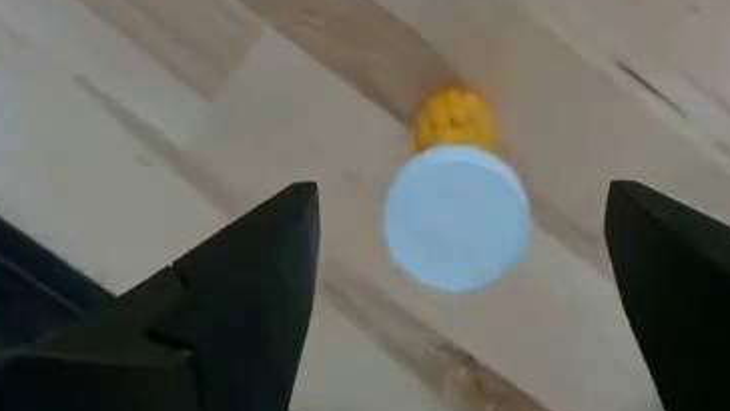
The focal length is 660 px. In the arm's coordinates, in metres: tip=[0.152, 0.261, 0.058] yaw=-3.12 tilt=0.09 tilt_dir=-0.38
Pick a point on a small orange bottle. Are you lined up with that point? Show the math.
Small orange bottle: at (458, 215)
Going straight down, the gripper lands at: (480, 191)
Error right in the picture ≈ -0.004 m
Error up in the picture ≈ -0.005 m
Picture right, in the arm's axes = (cos(yaw), sin(yaw)) = (cos(-3.12), sin(-3.12)) = (-1.000, -0.022)
Picture up, in the arm's axes = (-sin(yaw), cos(yaw)) = (0.022, -1.000)
Move = error right × picture right + error up × picture up = -0.004 × (-1.000, -0.022) + (-0.005) × (0.022, -1.000) = (0.004, 0.005) m
New position = tip + move = (0.152, 0.261) + (0.004, 0.005) = (0.156, 0.266) m
Length of the move = √(0.004² + 0.005²) = 0.006 m
Lined up (within 0.02 m)? 0.006 < 0.02, so yes
